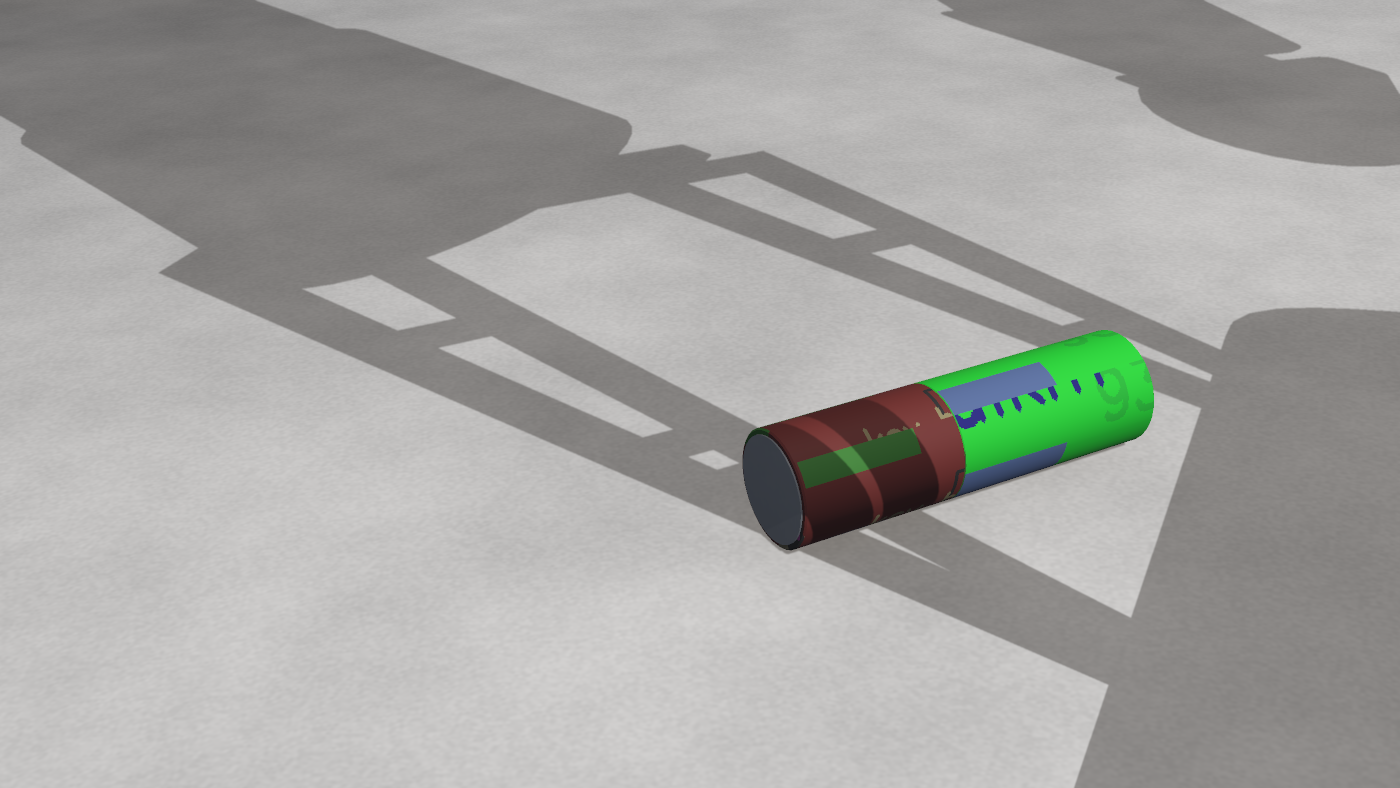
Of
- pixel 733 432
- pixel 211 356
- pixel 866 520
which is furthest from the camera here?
pixel 211 356

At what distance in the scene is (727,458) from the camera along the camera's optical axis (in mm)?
205

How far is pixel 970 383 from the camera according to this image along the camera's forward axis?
189 millimetres

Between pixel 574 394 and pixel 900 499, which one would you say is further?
pixel 574 394

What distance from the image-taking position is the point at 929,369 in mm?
226

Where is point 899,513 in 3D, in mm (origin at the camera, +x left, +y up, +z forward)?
(-23, -14, 186)

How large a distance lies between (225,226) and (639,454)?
0.119 m

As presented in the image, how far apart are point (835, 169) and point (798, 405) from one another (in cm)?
9.8

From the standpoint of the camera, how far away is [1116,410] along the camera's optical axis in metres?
0.194

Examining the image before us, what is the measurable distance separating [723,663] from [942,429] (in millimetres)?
39

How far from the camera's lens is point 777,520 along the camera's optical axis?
183mm

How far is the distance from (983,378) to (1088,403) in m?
0.013

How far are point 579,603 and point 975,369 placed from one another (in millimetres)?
55

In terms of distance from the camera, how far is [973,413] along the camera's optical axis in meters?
0.186

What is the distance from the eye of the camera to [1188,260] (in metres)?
0.258

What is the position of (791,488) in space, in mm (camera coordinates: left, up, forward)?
(-10, -10, 178)

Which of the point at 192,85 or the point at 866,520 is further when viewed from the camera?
the point at 192,85

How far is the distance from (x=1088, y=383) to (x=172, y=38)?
30.5 cm

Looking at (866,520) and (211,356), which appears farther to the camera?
(211,356)

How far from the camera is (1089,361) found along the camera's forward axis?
0.195 m

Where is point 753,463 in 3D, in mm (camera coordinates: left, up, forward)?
(-6, -8, 185)

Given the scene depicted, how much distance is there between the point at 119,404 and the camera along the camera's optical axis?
0.741 feet

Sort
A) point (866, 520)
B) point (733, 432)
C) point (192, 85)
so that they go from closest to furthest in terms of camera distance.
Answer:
1. point (866, 520)
2. point (733, 432)
3. point (192, 85)
